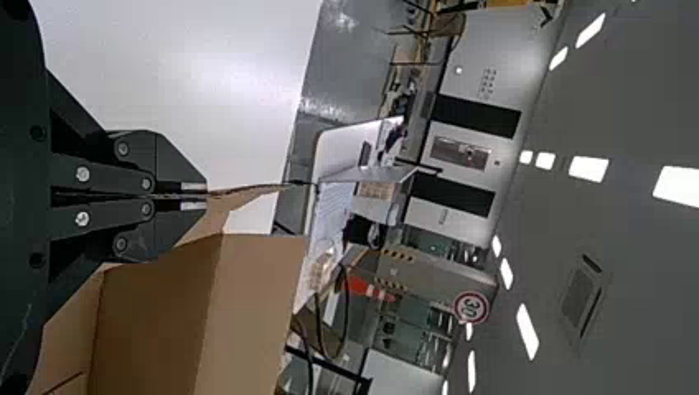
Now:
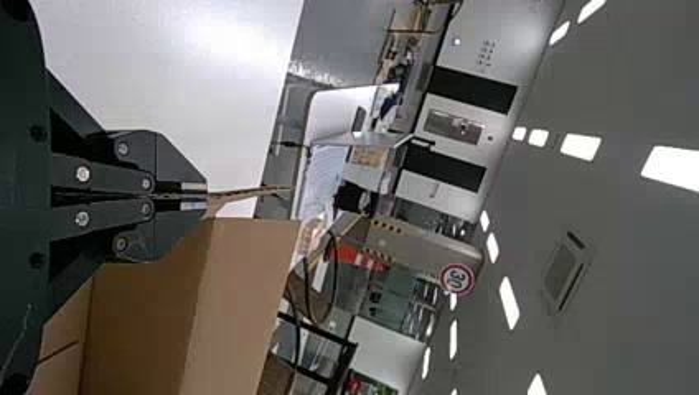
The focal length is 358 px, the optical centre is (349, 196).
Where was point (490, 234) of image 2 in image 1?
[503, 259]
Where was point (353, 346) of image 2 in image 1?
[367, 382]
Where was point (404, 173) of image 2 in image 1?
[412, 200]
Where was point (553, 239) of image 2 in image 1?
[568, 263]
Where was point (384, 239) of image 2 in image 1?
[396, 268]
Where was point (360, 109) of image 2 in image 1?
[365, 144]
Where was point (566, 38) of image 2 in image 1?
[565, 63]
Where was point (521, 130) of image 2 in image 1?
[528, 154]
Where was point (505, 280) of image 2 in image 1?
[522, 307]
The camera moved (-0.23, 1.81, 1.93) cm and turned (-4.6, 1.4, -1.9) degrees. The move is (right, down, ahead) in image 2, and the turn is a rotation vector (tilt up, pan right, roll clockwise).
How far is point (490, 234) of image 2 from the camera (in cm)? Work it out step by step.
Same point in image 1: (503, 259)
Lens distortion: small
Without the rotation = (503, 259) rotated by (4.6, -1.4, 1.9) degrees = (489, 234)
Parallax in x = 489 - 490 = -1 px, too small to triangulate
Depth: about 802.6 cm
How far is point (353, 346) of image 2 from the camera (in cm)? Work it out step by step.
Same point in image 1: (367, 382)
Lens distortion: small
Without the rotation = (367, 382) rotated by (4.6, -1.4, 1.9) degrees = (352, 347)
Parallax in x = 352 - 353 = -1 px, too small to triangulate
Depth: about 210.7 cm
